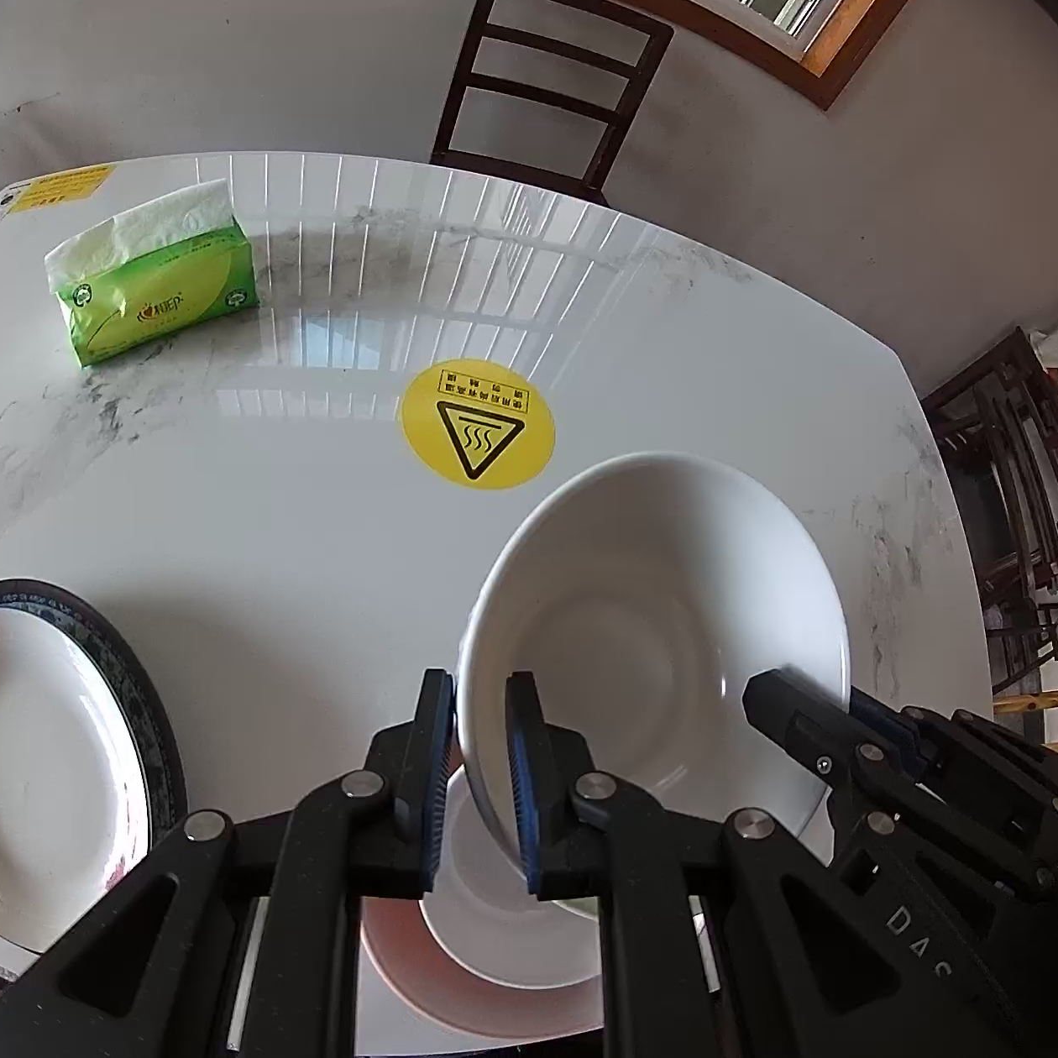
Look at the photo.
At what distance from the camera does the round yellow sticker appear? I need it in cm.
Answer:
31.5 centimeters
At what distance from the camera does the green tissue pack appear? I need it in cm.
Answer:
23.7 centimeters
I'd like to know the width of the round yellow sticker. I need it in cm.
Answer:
9.9 centimeters
